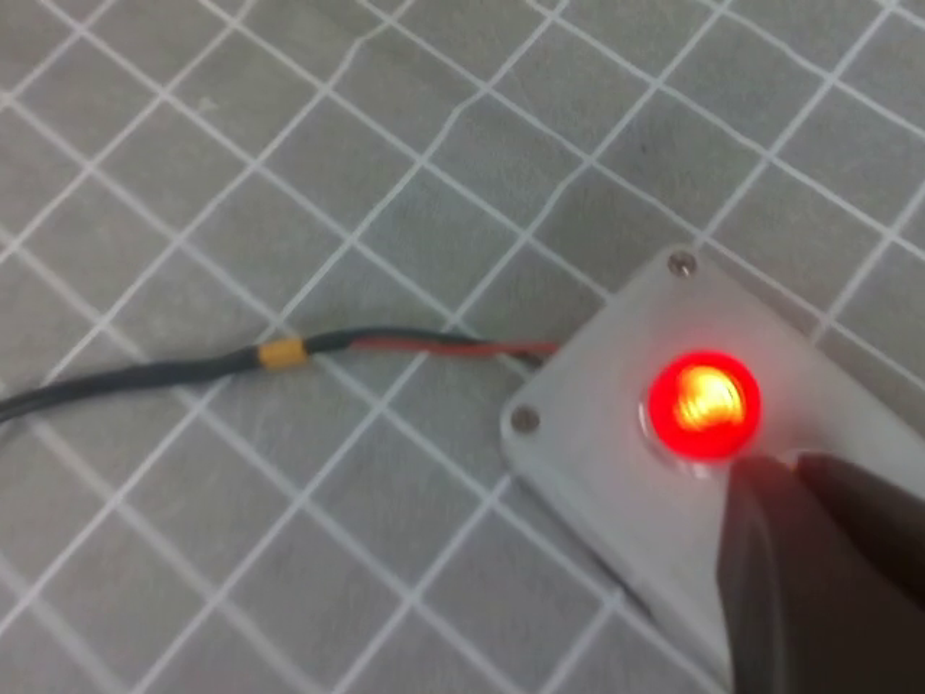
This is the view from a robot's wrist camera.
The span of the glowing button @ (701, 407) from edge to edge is 2.8 cm.
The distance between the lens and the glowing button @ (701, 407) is 20.9 cm.
